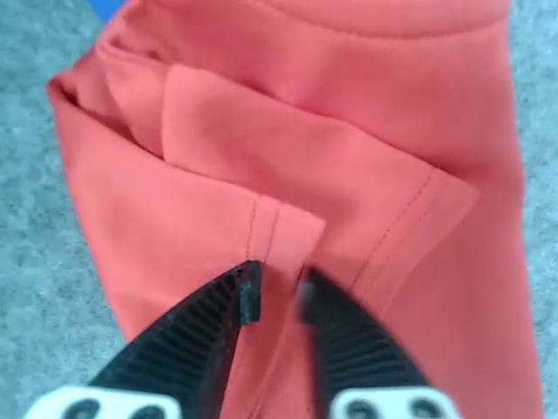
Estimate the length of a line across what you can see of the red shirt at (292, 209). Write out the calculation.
Real size ≈ 15.1 cm
Endpoints: (77, 209), (520, 209)
Size in pixels = 520 - 77 = 443 px
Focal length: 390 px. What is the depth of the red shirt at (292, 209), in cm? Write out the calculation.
Distance = focal length * real size / size in pixels = 390 * 15.1 / 443 = 13.3 cm
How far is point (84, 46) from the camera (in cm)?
11.7
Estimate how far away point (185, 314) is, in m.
0.101
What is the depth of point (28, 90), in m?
0.118
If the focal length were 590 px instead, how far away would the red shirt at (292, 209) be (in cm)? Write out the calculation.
Distance = focal length * real size / size in pixels = 590 * 15.1 / 443 = 20.1 cm
